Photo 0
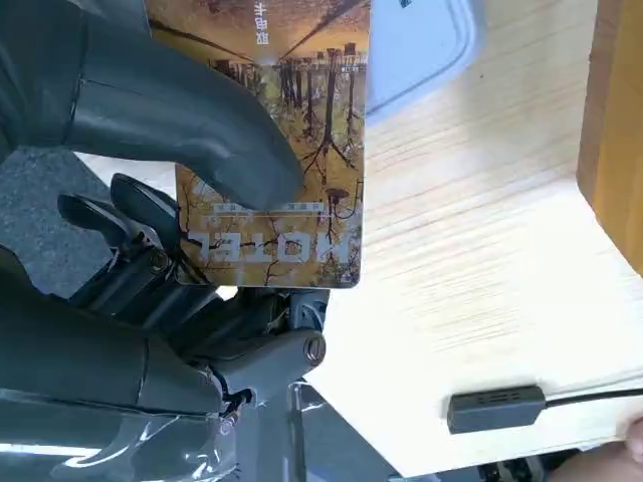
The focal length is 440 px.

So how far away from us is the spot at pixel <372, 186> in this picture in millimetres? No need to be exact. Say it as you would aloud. Two hundred eighteen millimetres.
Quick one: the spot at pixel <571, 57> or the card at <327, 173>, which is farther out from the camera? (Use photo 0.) The spot at pixel <571, 57>.
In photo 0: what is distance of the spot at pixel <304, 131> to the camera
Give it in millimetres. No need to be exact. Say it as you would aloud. One hundred twenty-two millimetres.
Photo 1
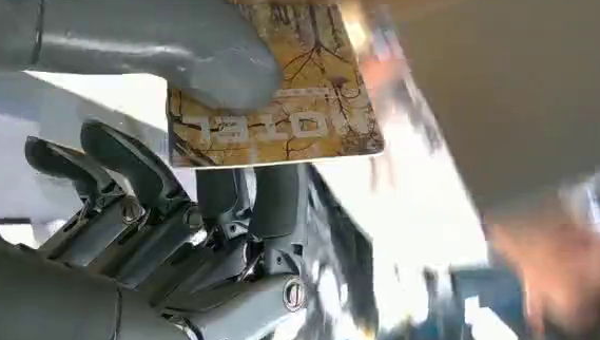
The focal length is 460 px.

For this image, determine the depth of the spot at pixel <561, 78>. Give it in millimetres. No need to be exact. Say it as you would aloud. Three hundred twenty-five millimetres.
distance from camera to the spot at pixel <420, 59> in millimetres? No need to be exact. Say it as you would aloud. Three hundred fifty-four millimetres.
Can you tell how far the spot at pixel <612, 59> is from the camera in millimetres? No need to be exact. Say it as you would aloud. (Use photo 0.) One hundred sixty-four millimetres.
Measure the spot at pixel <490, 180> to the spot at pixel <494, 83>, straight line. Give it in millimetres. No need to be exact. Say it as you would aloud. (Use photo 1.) Seventy millimetres.
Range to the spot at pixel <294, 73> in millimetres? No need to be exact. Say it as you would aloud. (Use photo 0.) One hundred eighteen millimetres.
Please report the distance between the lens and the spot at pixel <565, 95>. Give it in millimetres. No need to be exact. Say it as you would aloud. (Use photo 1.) Three hundred twenty-one millimetres.
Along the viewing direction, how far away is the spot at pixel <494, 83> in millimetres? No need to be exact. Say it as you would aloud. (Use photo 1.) Three hundred thirty-five millimetres.
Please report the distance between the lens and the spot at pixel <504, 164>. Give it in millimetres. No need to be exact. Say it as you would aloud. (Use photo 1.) Three hundred nineteen millimetres.
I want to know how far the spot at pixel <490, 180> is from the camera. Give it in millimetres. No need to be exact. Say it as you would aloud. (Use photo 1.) Three hundred nineteen millimetres.
